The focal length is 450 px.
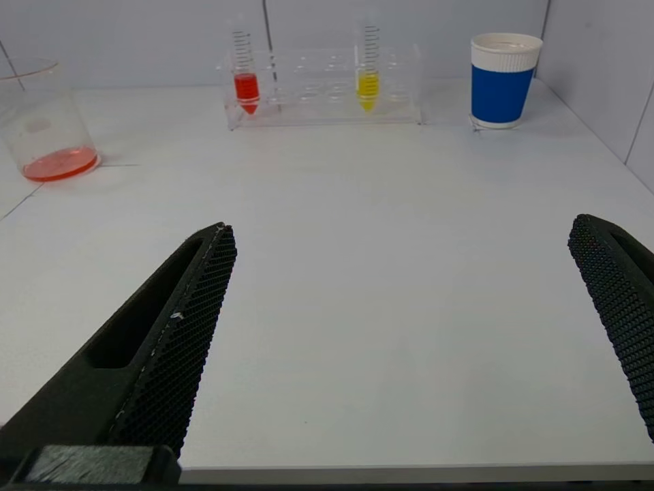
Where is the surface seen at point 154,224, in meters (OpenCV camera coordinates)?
(-0.148, -0.018, 0.399)

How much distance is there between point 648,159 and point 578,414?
0.934 feet

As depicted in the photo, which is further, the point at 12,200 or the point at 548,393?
the point at 12,200

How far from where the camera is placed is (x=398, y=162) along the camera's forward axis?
459mm

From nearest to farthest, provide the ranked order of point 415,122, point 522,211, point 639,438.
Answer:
point 639,438, point 522,211, point 415,122

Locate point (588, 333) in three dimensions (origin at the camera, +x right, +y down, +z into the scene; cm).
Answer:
(16.3, 5.5, 26.0)

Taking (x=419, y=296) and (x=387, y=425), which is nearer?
(x=387, y=425)

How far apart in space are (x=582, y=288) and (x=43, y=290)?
38.6 centimetres

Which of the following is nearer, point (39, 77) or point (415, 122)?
point (39, 77)

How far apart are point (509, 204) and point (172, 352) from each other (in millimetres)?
353

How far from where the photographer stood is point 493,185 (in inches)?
16.03

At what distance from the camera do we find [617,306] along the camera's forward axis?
0.096 m

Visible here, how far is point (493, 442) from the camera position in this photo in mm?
213

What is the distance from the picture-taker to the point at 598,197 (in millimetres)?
378

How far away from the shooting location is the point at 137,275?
13.60 inches

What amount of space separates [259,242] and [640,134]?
14.34 inches

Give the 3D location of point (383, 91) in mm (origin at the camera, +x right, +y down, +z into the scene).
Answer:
(74, -196, 565)

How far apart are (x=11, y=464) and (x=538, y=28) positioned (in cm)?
73.4

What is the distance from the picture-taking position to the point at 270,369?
0.864 feet

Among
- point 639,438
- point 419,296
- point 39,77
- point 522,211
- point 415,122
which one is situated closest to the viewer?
point 639,438

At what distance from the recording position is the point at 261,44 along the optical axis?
66.5 cm

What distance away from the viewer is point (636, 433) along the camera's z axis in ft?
0.679

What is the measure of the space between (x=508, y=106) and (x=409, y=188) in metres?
0.177
